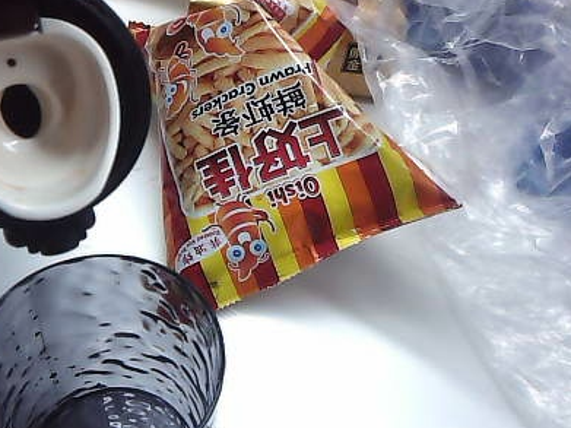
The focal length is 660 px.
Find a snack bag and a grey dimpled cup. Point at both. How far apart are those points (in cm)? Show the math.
Snack bag: at (281, 176), depth ≈ 32.3 cm
Grey dimpled cup: at (95, 361), depth ≈ 26.9 cm
Offset in the image plane ≈ 11.0 cm
Depth offset = 32.3 - 26.9 = 5.4 cm
Distance = √(offset in the image plane² + depth offset²) = √(11.0² + 5.4²) = 12.3 cm
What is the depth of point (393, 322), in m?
0.337
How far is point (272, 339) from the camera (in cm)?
32.3
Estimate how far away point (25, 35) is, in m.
0.143
